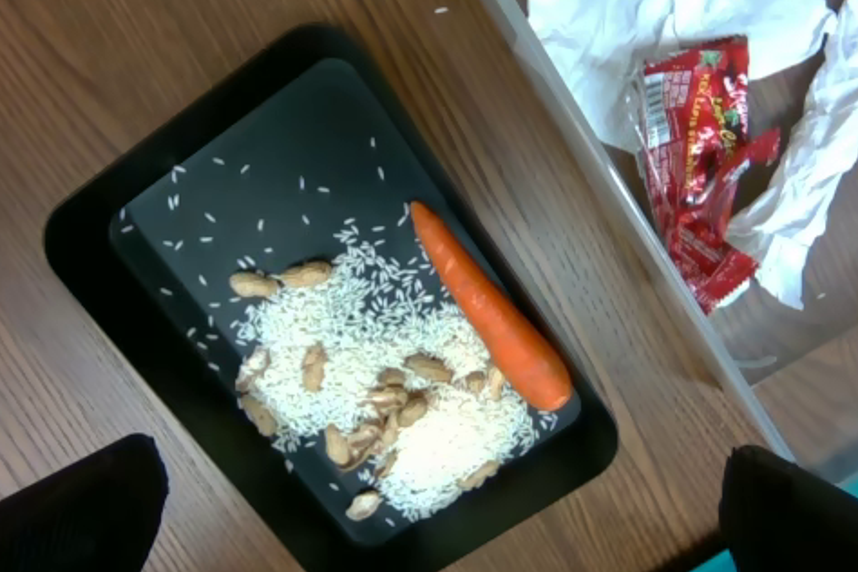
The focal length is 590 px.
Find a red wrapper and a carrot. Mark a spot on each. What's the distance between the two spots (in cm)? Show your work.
Red wrapper: pixel (703, 151), depth ≈ 29.4 cm
Carrot: pixel (525, 357), depth ≈ 31.3 cm
Difference across the image ≈ 13.7 cm
Depth difference = 31.3 − 29.4 = 1.9 cm
Distance = √(difference across the image² + depth difference²) = √(13.7² + 1.9²) = 13.8 cm
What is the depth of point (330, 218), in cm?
32.2
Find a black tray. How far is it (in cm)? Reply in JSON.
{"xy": [312, 89], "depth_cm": 30.8}
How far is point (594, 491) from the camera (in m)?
0.359
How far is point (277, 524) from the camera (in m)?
0.334
